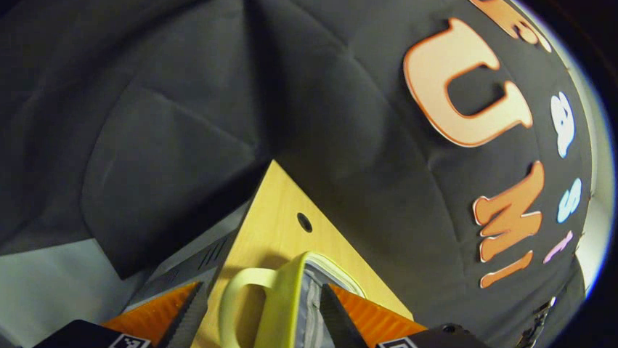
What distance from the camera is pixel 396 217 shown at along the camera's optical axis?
2.119ft

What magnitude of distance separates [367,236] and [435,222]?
22.3 centimetres

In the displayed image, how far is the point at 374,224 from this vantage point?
67.5 centimetres

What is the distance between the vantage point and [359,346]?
0.074 meters

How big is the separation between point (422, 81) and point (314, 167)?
1.275 feet

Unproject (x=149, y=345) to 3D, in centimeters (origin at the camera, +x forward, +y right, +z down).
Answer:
(4.9, -5.8, 7.5)

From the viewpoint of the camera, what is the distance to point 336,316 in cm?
11.2

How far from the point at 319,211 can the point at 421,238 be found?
337 mm

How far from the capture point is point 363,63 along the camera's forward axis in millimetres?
473

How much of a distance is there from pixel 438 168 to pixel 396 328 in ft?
1.949

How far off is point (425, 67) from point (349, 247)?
61.4 cm

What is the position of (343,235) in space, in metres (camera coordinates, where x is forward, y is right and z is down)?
(0.723, 0.116, 0.223)

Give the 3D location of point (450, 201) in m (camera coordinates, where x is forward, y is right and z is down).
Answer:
(0.581, 0.416, 0.077)

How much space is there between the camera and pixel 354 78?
498 mm

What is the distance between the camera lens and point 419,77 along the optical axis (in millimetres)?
465

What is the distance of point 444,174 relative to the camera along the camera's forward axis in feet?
1.887

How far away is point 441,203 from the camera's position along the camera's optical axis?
1.938ft
